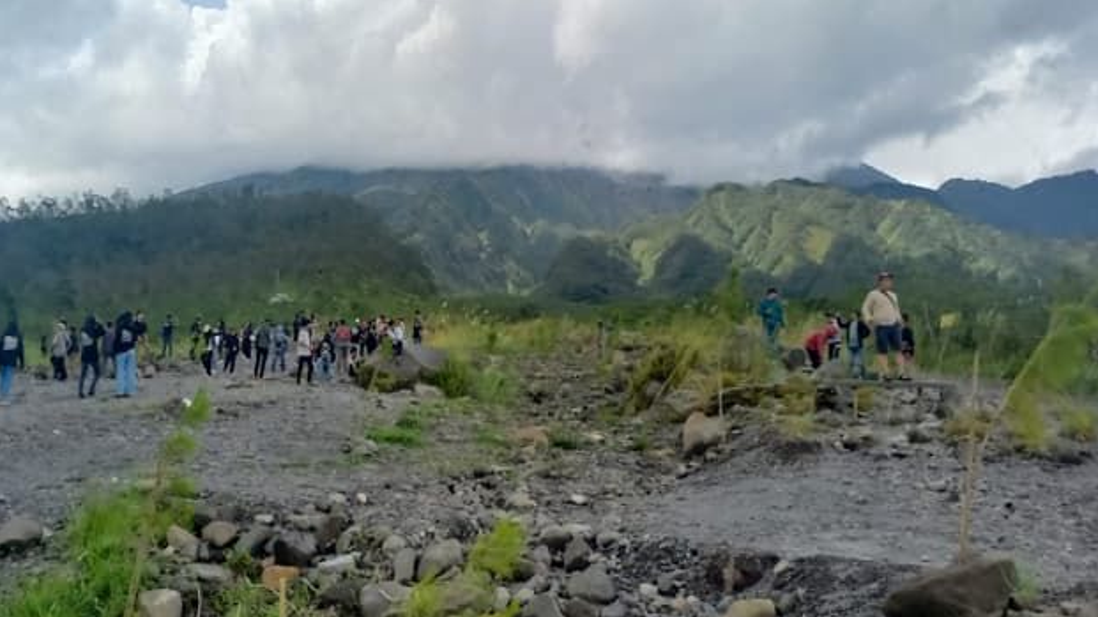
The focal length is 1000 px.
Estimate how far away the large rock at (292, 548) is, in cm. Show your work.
Endpoints: (271, 548), (318, 548)
Actual size ≈ 35.4 cm
Apparent size = 318 − 271 = 47 px
Depth = focal length × actual size ÷ apparent size = 1000 × 35.4 ÷ 47 = 753.2 cm
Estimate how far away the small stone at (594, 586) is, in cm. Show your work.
Endpoints: (565, 585), (616, 585)
Actual size ≈ 36.7 cm
Apparent size = 616 − 565 = 51 px
Depth = focal length × actual size ÷ apparent size = 1000 × 36.7 ÷ 51 = 719.6 cm
